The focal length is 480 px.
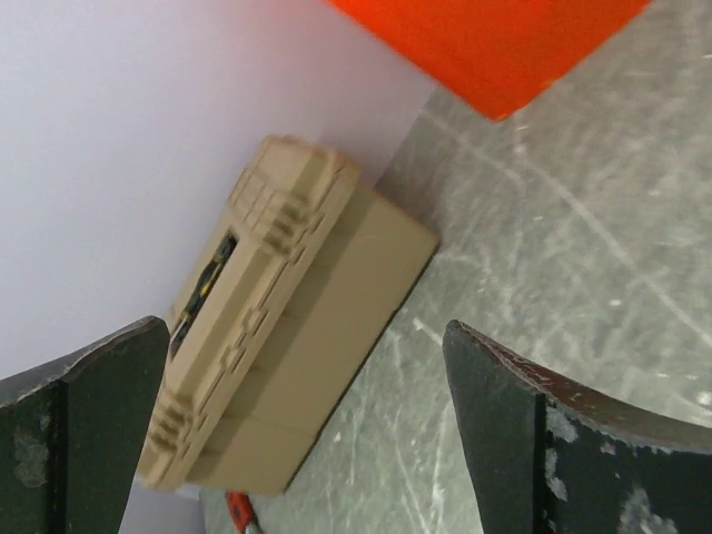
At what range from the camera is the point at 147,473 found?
53.1 centimetres

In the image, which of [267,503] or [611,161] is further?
[267,503]

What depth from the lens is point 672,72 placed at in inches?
17.62

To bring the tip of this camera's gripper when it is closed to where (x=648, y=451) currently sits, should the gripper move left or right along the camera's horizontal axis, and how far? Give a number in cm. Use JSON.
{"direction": "right", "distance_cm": 5.0}

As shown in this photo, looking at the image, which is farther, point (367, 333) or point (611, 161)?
point (367, 333)

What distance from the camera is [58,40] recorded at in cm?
59.9

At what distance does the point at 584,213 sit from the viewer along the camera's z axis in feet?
1.50

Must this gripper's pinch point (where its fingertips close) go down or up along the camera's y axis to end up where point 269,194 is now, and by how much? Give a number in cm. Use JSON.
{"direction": "up", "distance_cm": 9.8}

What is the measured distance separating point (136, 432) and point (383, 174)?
2.394 feet

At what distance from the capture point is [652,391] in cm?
34.6

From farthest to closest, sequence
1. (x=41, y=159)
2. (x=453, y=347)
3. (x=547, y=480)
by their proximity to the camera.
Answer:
1. (x=41, y=159)
2. (x=453, y=347)
3. (x=547, y=480)

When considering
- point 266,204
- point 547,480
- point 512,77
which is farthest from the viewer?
point 512,77

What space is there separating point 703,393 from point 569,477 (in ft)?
1.03

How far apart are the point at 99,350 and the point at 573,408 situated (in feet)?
0.32

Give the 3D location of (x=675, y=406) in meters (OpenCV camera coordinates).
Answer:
(0.213, 0.093, 0.331)

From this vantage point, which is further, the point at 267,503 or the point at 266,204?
the point at 267,503

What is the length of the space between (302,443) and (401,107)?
540 millimetres

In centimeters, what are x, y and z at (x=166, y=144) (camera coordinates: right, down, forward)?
(-27.8, -18.0, 68.4)

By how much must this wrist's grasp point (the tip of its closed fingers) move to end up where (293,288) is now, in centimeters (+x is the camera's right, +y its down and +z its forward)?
(-5.2, 0.5, 36.3)

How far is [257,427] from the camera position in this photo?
1.899ft

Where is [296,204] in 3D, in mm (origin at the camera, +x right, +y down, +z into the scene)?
(-62, -64, 490)

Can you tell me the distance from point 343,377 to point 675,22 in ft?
1.67

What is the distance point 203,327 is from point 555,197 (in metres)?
0.40

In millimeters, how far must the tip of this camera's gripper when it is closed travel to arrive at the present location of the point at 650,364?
310

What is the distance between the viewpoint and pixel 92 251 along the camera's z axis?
2.278 ft

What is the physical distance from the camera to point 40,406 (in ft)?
0.26

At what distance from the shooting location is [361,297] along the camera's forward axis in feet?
1.90
